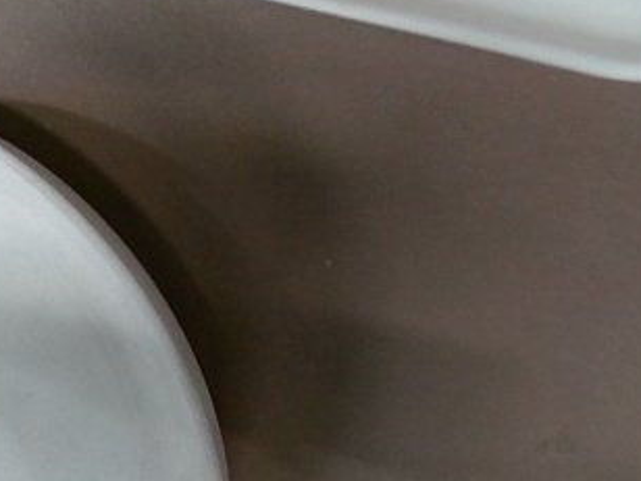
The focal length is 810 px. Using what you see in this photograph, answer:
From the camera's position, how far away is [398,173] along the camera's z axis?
0.17 m

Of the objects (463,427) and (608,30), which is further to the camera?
(463,427)

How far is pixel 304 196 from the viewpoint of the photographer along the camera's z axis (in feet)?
0.60

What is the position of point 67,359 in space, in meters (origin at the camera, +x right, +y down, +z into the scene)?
(-0.070, 0.033, 0.217)

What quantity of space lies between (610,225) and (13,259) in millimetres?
148

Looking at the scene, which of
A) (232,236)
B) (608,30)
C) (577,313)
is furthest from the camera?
(232,236)

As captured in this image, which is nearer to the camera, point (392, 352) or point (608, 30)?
point (608, 30)

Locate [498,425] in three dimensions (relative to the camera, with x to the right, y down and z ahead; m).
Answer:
(0.040, 0.042, 0.184)

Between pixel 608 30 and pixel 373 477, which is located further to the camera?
pixel 373 477

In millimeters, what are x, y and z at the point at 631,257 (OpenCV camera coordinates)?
(60, 3, 163)

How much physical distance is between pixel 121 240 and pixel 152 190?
0.02 metres

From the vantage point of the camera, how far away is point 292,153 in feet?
0.59

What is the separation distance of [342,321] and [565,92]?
69mm

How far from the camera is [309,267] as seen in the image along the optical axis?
0.616 ft

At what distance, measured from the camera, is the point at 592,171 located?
6.31 inches

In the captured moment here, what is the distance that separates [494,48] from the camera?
149 mm

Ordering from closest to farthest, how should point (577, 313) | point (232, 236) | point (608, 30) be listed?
point (608, 30), point (577, 313), point (232, 236)

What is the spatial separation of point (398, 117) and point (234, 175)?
0.135ft

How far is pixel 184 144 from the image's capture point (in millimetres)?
189

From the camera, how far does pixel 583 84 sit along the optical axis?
15.6cm

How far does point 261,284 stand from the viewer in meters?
0.19
